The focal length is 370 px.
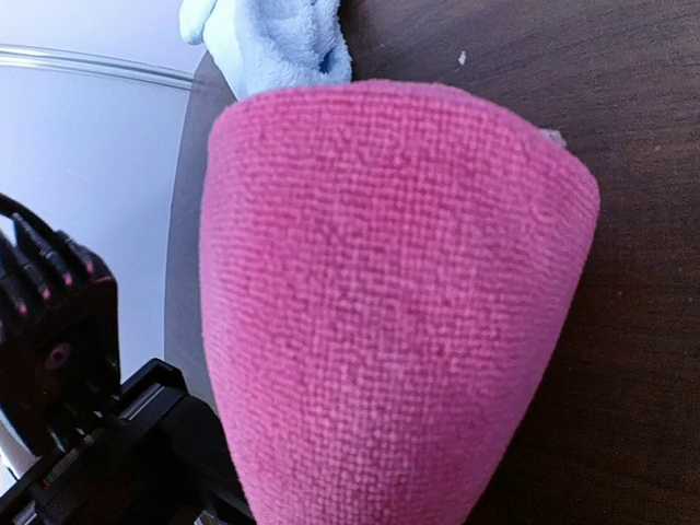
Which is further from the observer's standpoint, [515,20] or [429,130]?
[515,20]

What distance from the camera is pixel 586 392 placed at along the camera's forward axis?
6.9cm

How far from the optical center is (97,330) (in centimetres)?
7.1

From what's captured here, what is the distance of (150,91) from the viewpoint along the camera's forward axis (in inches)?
23.17

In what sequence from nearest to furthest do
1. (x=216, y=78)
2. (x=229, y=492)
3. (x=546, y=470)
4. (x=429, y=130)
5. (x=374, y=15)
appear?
1. (x=429, y=130)
2. (x=546, y=470)
3. (x=229, y=492)
4. (x=374, y=15)
5. (x=216, y=78)

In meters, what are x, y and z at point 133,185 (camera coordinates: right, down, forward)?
(-0.403, -0.136, 0.584)

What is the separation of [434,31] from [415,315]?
4.45 inches

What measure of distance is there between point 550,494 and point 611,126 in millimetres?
90

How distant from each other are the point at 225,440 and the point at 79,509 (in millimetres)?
55

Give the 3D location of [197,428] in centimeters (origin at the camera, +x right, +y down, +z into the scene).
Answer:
(-5.3, 5.6, 10.8)

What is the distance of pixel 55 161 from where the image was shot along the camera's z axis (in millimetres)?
492

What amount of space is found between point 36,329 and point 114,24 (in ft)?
2.063

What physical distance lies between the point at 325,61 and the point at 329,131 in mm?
117

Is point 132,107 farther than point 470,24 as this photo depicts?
Yes

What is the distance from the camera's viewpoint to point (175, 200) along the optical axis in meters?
0.533

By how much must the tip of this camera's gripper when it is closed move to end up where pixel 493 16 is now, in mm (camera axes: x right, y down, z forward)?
(42, -131, 2)

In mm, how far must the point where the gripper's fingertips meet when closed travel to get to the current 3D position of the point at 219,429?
51

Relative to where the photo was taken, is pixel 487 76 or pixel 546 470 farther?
pixel 487 76

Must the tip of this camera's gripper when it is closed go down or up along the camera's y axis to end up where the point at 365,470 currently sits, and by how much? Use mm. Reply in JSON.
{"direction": "up", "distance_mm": 23}

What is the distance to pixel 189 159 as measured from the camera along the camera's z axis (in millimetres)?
471

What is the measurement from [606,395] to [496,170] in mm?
58

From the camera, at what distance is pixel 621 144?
66mm

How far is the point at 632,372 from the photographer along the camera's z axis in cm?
6.1

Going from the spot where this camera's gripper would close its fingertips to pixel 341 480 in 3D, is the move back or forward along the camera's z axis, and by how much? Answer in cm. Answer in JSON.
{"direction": "back", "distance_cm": 4.1}

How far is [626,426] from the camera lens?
6.0 centimetres

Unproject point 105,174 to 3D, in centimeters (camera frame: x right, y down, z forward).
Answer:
(-45.0, -15.5, 55.2)

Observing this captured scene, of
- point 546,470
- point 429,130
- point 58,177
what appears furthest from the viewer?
point 58,177
